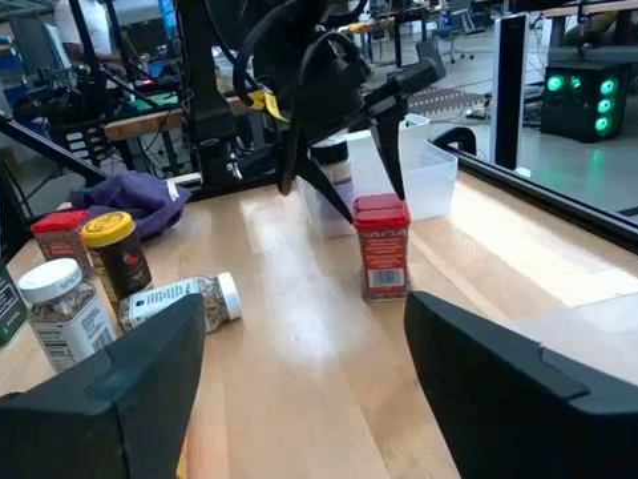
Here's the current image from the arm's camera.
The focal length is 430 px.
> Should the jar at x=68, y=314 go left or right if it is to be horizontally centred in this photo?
right
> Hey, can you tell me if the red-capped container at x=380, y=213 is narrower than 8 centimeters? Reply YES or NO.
YES
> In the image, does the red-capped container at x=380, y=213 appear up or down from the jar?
up
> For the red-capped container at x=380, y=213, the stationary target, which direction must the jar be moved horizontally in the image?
right
